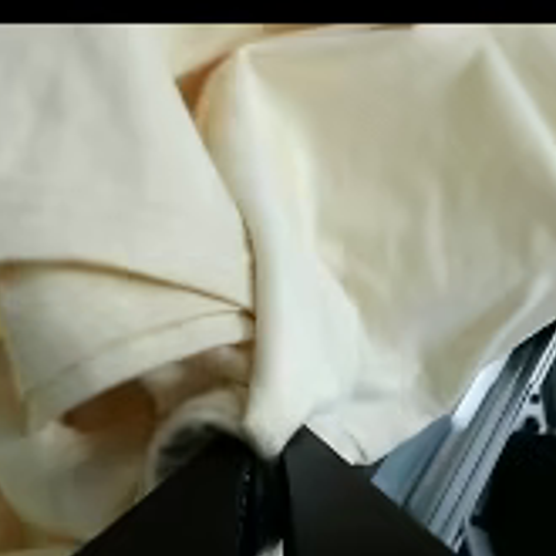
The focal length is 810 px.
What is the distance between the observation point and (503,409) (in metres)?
0.642

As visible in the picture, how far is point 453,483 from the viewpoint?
23.06 inches

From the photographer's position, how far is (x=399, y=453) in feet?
1.707

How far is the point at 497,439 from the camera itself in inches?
24.32

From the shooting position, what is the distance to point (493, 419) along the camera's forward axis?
631mm

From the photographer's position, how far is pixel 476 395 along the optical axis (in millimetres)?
618

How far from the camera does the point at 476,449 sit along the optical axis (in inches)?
24.00
